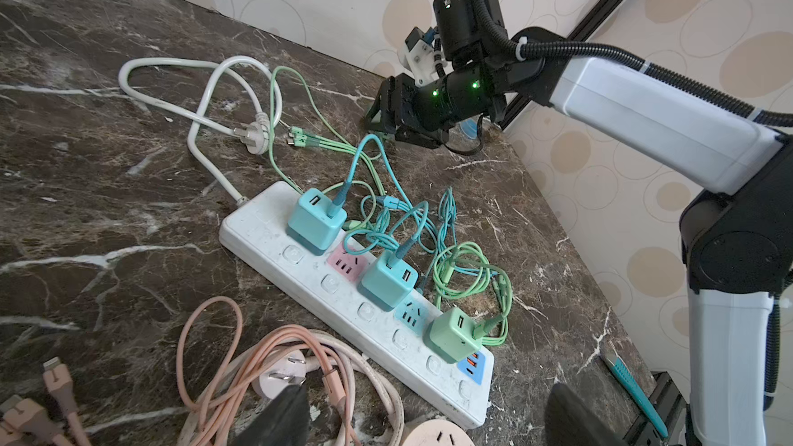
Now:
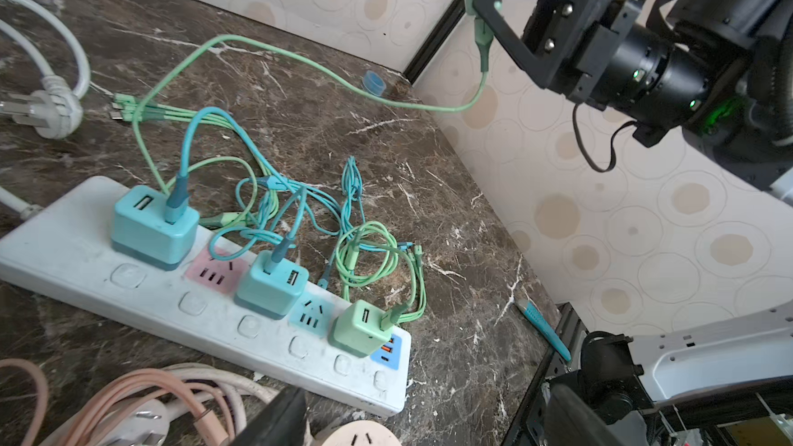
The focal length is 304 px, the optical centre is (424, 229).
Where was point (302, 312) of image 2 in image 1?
[404, 311]
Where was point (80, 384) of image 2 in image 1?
[253, 328]
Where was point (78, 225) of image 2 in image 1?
[268, 213]
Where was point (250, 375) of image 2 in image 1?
[361, 354]
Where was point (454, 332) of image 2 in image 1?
[534, 368]
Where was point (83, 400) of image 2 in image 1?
[254, 340]
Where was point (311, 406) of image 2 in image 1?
[402, 397]
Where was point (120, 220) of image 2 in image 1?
[299, 211]
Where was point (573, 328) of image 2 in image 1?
[672, 403]
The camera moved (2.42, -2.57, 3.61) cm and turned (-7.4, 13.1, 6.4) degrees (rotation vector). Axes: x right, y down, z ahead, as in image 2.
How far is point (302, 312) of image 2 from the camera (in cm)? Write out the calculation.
In image 1: (404, 311)
Lens distortion: small
With the camera's turn undone = (404, 311) rotated by (7.4, -13.1, -6.4) degrees = (341, 278)
Shift in x = 341 - 302 = 39 px
Pixels from centre = 341 - 424 = -83 px
Depth = (focal length * move right - pixels from centre * move ahead) / shift = (304 * 2.42 - (-83) * 3.61) / 39 = (735.68 - (-299.63)) / 39 = 1035.31 / 39 = 26.5 cm
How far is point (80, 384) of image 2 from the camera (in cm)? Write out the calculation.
In image 1: (253, 328)
Lens distortion: small, but non-square pixels can throw off triangulation
Depth by eye ~ 18.9 cm
